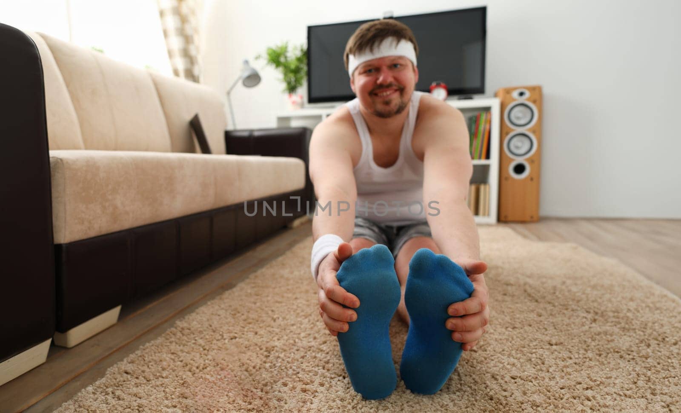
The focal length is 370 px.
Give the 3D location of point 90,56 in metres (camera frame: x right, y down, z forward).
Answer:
(-1.10, -0.66, 1.63)

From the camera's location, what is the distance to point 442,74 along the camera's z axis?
285 centimetres

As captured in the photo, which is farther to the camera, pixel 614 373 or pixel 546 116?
pixel 546 116

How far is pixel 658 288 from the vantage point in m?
1.22

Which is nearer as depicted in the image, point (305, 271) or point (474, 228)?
point (474, 228)

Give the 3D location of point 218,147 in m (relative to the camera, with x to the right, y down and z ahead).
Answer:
(-0.82, -0.40, 2.51)

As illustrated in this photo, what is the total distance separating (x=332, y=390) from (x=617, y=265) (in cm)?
140

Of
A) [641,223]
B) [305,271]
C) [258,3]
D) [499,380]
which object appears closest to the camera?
[499,380]

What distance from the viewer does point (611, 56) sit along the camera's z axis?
108 inches

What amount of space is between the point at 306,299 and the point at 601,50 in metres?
2.95

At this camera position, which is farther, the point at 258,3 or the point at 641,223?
the point at 258,3

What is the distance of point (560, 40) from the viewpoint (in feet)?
9.17

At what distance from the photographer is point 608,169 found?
2.81 meters

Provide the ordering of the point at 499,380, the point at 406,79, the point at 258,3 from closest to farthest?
the point at 499,380, the point at 406,79, the point at 258,3

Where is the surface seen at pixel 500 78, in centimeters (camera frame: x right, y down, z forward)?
(126, -101, 292)

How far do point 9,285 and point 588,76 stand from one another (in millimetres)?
3413

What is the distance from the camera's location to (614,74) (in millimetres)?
2742

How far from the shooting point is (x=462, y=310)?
581 mm

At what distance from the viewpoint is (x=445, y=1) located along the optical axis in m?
2.98

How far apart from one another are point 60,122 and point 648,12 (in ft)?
12.0

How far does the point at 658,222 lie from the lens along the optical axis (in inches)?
103

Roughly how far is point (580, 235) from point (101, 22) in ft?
10.5

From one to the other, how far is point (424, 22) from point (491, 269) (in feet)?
7.04
